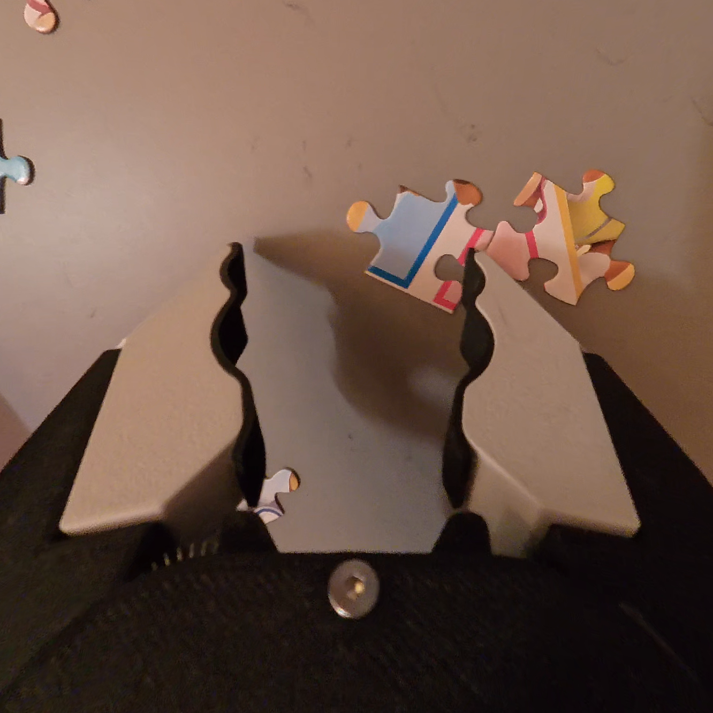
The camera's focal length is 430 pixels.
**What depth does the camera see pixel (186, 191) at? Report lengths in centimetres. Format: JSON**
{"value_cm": 14.6}

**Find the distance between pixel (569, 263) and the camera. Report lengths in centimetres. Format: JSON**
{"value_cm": 14.9}

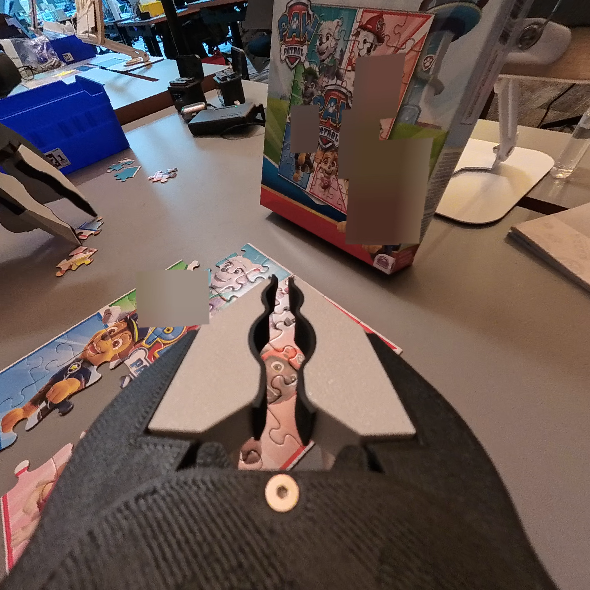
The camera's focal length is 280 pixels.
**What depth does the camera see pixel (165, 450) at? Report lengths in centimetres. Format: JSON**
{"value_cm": 5.8}

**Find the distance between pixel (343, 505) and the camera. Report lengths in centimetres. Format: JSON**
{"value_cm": 4.8}

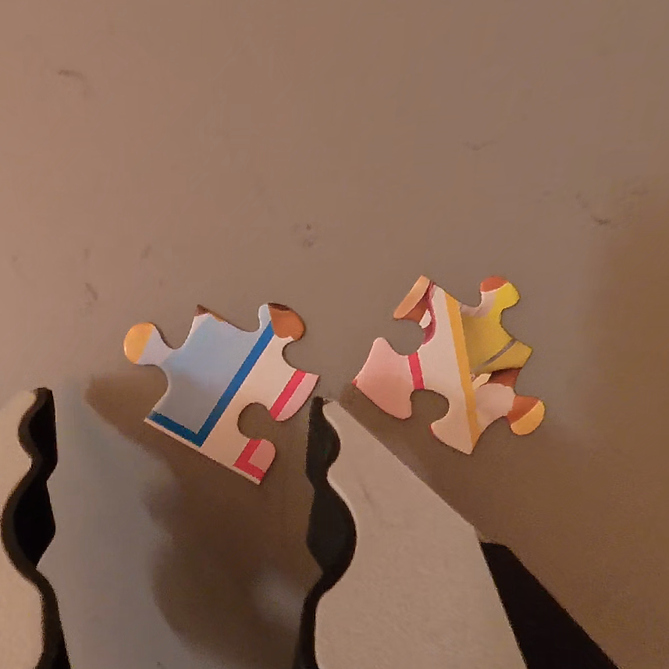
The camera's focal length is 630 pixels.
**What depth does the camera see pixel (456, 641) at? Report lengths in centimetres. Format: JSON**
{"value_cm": 7.6}

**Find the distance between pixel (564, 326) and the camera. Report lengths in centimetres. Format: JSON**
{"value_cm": 18.9}

